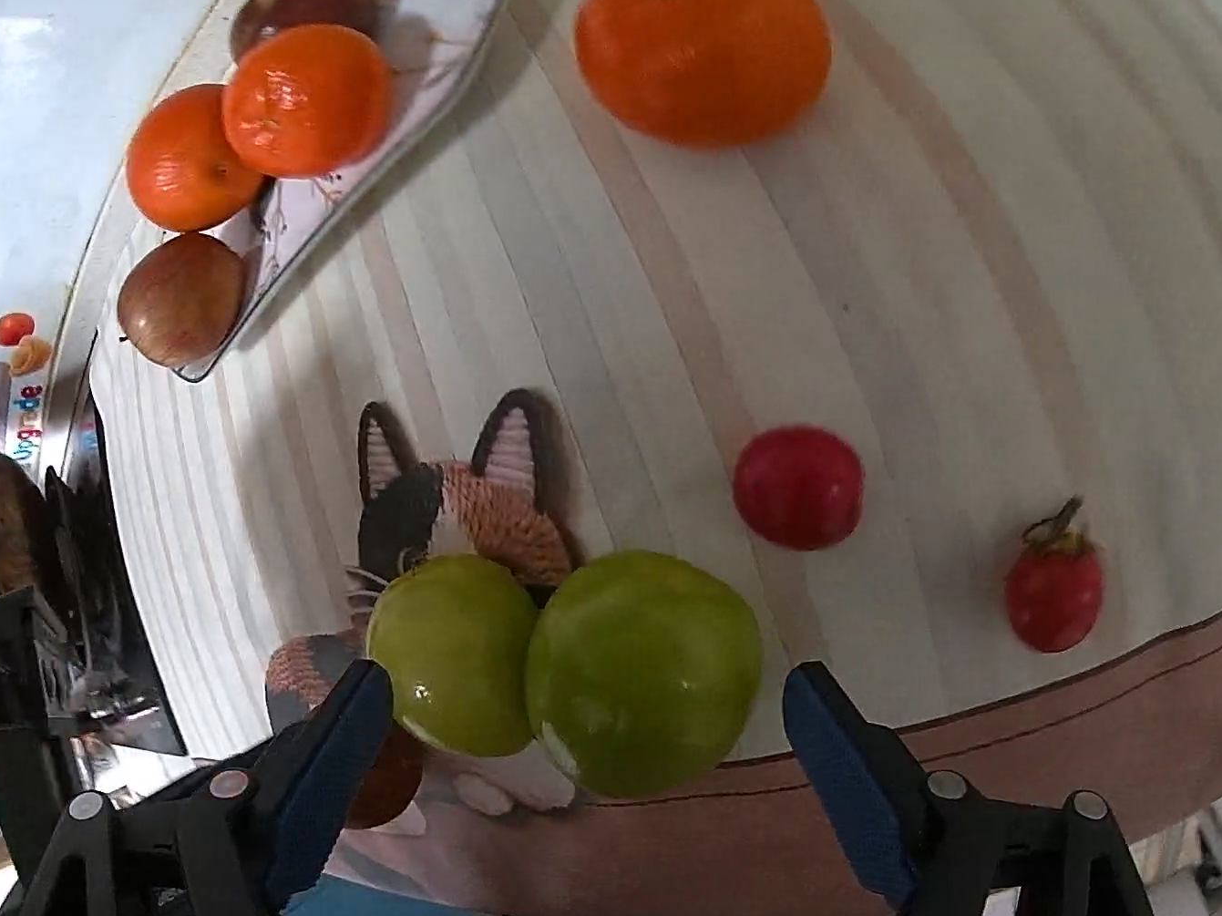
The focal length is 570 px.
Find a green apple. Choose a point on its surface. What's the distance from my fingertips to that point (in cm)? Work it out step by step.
Where the fingertips would meet: at (588, 670), depth: about 12.9 cm
Green apple: at (642, 675), depth: about 10.9 cm
Ahead = object depth - fingertip depth = 10.9 - 12.9 = -2.0 cm
Right of the fingertips: about 1.1 cm
Down from the fingertips: about -0.4 cm
Total distance = sqrt(ahead^2 + right^2 + down^2) = sqrt((-2.0)^2 + 1.1^2 + (-0.4)^2) = 2.3 cm
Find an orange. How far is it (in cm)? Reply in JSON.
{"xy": [308, 99], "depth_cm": 13.0}
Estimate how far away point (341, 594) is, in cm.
22.5
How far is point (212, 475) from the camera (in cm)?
27.7
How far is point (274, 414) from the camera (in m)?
0.23
